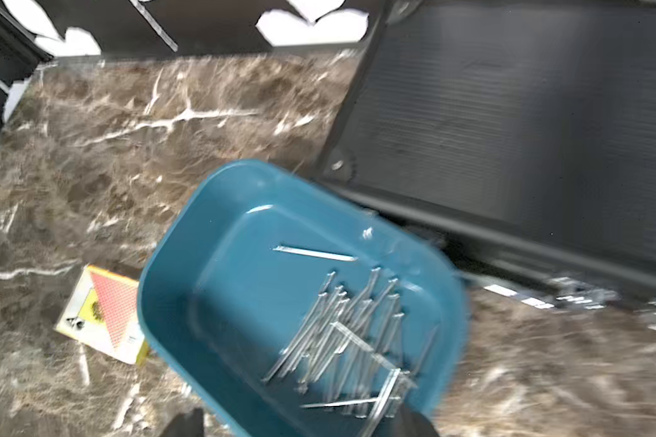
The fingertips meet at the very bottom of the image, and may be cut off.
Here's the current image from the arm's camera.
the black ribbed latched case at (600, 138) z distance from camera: 28.2 cm
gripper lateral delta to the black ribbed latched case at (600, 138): right 20.1 cm
